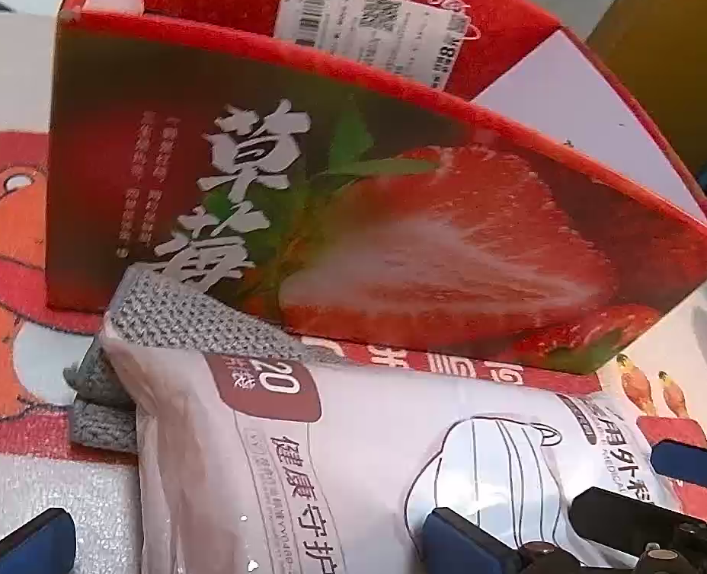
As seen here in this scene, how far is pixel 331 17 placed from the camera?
1.174 feet

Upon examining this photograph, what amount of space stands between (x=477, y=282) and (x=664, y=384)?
24.3 cm

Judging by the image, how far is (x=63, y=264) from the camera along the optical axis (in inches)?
7.48

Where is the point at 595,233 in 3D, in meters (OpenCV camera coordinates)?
(0.102, -0.025, 0.223)

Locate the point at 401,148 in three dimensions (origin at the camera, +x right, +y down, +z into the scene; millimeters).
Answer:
(16, -44, 176)

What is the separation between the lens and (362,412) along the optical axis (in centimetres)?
17.5

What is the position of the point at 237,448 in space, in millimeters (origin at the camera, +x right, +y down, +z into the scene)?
(-31, 43, 147)

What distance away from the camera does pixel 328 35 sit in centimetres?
36.8

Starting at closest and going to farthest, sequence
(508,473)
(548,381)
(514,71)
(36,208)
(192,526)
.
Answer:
(192,526), (508,473), (36,208), (548,381), (514,71)

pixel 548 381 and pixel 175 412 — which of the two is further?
pixel 548 381

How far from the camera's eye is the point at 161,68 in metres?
0.14

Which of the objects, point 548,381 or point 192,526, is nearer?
point 192,526

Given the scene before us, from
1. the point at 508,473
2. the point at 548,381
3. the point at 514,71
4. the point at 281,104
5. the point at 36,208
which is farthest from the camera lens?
the point at 514,71

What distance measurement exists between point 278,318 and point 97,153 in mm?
108

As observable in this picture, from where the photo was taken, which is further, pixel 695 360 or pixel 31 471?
pixel 695 360

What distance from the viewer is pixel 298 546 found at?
5.32 inches

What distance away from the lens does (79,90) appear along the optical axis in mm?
138

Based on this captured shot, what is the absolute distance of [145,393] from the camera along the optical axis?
15.4 cm

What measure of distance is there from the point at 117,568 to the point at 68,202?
0.406ft

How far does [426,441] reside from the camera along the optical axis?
0.18 metres

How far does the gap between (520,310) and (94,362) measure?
188 millimetres

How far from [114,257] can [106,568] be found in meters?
0.11

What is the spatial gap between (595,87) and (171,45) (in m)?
0.31
